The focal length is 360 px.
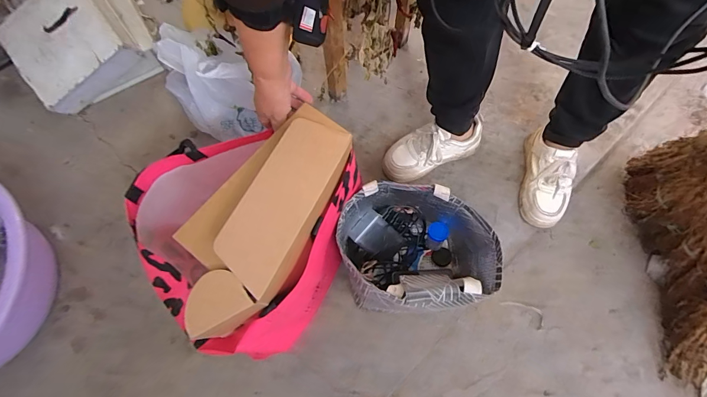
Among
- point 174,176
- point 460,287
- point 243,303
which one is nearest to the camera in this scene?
point 243,303

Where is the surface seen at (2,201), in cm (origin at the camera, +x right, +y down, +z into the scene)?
(-94.4, 0.9, 95.9)

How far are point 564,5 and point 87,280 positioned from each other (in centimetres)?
157.5

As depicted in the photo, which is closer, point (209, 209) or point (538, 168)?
point (209, 209)

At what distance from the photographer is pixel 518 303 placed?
0.793m

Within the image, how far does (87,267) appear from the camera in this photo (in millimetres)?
817

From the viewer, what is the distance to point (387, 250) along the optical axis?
747mm

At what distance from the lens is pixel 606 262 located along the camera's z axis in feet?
2.675

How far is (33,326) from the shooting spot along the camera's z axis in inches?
28.97

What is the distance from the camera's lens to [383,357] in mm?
740

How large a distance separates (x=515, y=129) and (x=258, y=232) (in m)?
0.762

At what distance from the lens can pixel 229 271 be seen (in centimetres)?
41.8

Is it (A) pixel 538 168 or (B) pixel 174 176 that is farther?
(A) pixel 538 168

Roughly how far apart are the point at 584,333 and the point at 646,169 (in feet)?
1.265

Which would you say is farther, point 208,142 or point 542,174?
point 208,142

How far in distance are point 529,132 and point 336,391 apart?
776 mm

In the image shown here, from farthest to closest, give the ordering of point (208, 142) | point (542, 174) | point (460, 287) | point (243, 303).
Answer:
point (208, 142), point (542, 174), point (460, 287), point (243, 303)

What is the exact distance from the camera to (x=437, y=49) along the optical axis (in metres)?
0.655

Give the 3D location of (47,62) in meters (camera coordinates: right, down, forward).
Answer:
(-0.758, -0.338, 0.883)

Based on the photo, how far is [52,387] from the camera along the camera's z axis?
0.728 metres

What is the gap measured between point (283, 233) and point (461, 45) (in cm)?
45.6

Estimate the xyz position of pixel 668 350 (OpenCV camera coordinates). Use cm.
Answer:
(65.7, 31.8, 74.4)

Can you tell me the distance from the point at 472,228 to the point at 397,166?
0.278 m
